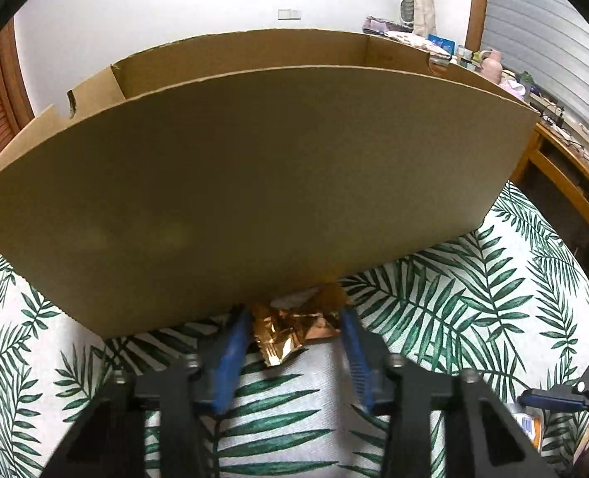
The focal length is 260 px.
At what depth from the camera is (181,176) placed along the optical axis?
6.4 centimetres

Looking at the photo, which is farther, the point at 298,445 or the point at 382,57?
the point at 382,57

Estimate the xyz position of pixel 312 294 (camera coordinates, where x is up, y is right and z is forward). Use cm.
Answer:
(-3.2, 1.1, 14.5)

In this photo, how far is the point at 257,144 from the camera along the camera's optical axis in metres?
0.064

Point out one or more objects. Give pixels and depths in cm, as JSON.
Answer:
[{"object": "crumpled copper-gold foil snack wrapper", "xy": [295, 329], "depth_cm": 12.5}, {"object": "big brown cardboard box", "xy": [257, 186], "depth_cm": 7.7}]

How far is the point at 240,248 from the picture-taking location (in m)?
0.098

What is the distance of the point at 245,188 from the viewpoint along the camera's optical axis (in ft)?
0.247

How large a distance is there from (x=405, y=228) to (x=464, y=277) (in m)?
0.075

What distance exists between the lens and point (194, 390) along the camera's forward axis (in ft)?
0.222

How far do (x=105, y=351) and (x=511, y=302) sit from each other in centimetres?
28.9

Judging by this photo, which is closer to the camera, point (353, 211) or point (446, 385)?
point (446, 385)

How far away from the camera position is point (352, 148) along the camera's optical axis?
0.250 ft

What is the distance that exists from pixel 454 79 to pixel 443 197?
13.3cm

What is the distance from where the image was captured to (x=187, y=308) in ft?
0.398

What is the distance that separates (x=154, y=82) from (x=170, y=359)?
0.259 metres

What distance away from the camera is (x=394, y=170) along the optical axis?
92 millimetres

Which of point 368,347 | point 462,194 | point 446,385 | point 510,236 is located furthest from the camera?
point 510,236

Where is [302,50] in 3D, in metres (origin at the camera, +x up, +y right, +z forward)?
(0.212, 0.008, 0.230)
